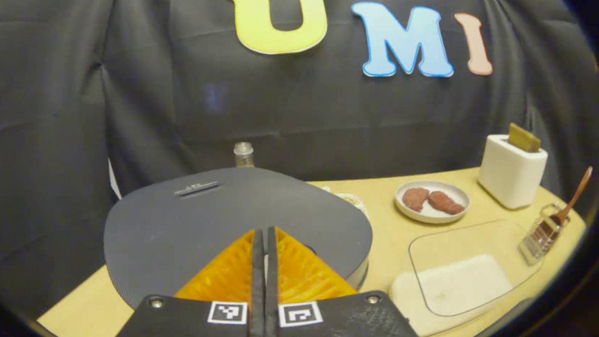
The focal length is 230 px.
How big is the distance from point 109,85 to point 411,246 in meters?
1.085

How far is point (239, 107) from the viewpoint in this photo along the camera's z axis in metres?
0.677

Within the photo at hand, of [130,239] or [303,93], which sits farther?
[303,93]

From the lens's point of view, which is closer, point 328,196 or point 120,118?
point 328,196

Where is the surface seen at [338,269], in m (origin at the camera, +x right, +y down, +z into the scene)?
(0.030, 0.081, 0.148)

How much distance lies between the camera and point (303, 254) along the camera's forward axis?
0.124m

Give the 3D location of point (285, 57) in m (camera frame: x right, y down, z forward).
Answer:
(-0.034, -0.386, 0.633)

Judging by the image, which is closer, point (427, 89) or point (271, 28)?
point (271, 28)

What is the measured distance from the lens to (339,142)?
732mm

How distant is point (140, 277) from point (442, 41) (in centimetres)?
103.5

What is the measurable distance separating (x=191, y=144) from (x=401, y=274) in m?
0.724

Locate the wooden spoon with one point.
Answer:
[576,195]

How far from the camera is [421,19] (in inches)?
23.26

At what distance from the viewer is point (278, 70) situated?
64.6cm

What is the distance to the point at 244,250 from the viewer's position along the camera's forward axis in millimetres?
124

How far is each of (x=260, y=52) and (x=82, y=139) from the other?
720mm

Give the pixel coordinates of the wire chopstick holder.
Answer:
[537,236]

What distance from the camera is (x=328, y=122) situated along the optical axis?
2.326 feet

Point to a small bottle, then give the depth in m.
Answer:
(242,153), 0.450 m

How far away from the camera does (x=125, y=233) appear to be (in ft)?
0.524
